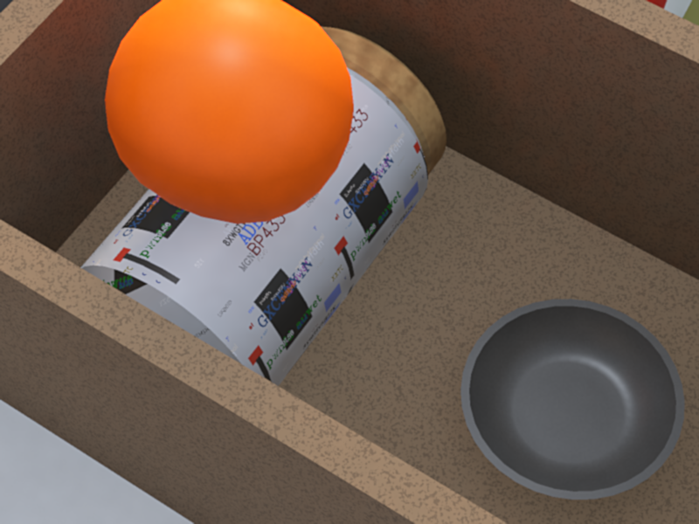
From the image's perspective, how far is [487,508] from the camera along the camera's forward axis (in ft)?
1.88

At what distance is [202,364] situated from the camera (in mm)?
470

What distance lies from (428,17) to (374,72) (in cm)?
3.4

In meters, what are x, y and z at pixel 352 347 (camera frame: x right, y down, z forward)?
(0.001, 0.032, 0.606)

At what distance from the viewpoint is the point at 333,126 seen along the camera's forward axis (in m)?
0.50

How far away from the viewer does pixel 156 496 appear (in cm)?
57.4

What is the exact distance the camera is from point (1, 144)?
55.2 cm

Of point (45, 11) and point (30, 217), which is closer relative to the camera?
point (45, 11)

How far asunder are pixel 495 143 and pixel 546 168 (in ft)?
0.07

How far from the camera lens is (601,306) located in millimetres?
595

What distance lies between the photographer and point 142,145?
0.49 metres

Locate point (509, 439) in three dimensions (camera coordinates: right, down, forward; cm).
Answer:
(5.8, 6.4, 58.1)

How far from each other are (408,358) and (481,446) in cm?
5.3

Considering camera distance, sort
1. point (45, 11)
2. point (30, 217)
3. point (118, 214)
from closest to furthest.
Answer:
point (45, 11) < point (30, 217) < point (118, 214)

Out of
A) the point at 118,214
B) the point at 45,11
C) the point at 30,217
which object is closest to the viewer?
the point at 45,11

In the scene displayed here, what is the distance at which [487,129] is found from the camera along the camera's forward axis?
62.7 cm

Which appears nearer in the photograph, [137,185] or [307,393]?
[307,393]

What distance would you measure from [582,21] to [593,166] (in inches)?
2.97

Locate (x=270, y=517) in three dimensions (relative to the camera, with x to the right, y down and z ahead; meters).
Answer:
(-0.025, 0.081, 0.516)

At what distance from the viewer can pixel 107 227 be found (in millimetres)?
633

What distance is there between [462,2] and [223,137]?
0.14 meters

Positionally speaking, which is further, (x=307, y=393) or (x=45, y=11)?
(x=307, y=393)

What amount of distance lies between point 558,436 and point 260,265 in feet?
0.42
